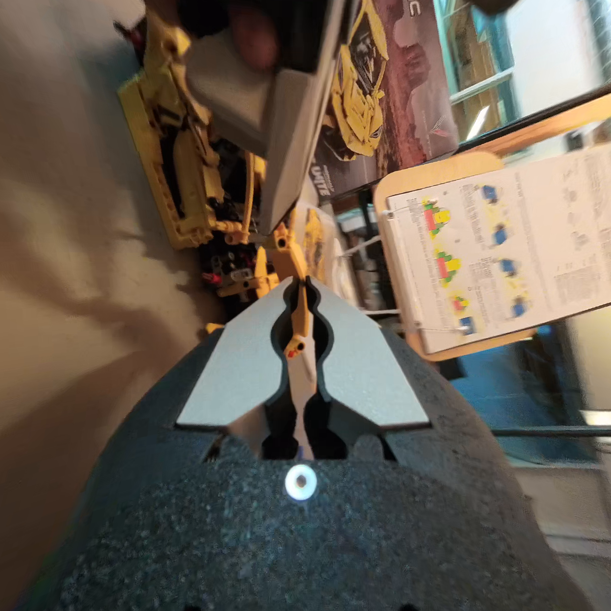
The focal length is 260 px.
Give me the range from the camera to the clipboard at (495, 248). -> 17.8 inches.
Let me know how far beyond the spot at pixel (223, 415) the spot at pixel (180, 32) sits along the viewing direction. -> 3.5 inches.
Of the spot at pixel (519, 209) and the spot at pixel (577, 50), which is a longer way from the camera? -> The spot at pixel (577, 50).
